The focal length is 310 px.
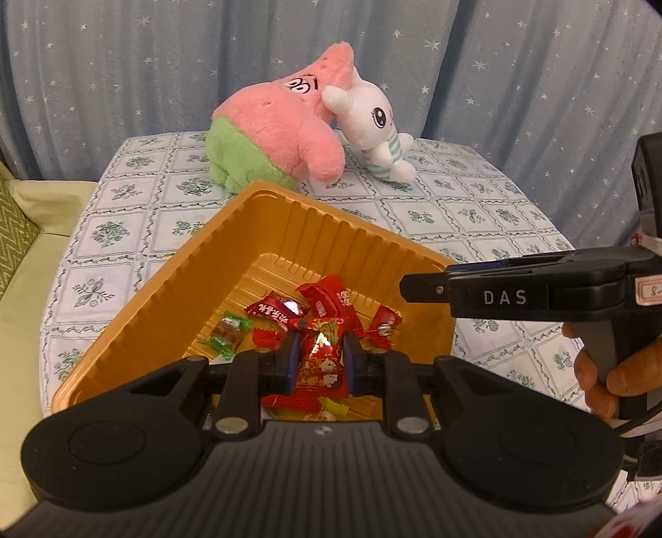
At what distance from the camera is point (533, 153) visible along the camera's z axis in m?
0.724

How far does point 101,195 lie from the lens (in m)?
0.341

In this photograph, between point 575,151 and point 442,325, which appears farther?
point 575,151

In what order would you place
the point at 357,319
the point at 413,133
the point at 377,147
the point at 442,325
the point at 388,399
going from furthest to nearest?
the point at 413,133 > the point at 377,147 > the point at 357,319 > the point at 442,325 > the point at 388,399

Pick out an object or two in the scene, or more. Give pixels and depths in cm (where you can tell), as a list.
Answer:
- white rabbit plush [377,128]: 37.9 cm
- orange plastic tray [166,286]: 19.9 cm
- red snack packet [321,364]

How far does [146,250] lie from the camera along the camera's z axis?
0.291 metres

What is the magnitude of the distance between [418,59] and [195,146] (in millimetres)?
468

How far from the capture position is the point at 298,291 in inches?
10.51

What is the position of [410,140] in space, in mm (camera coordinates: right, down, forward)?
(146, -205, 476)

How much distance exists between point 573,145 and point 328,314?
36.67 inches

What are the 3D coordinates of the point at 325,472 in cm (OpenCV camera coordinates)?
(0.0, 3.9, 4.7)

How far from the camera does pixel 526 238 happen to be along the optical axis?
43.8 cm

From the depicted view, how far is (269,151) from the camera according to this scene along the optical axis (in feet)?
1.048

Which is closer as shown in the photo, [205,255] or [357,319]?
[205,255]

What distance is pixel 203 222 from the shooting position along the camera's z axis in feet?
1.105

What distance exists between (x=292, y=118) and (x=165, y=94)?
1.630ft

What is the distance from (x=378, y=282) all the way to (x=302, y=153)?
161 mm

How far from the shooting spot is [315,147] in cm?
31.8
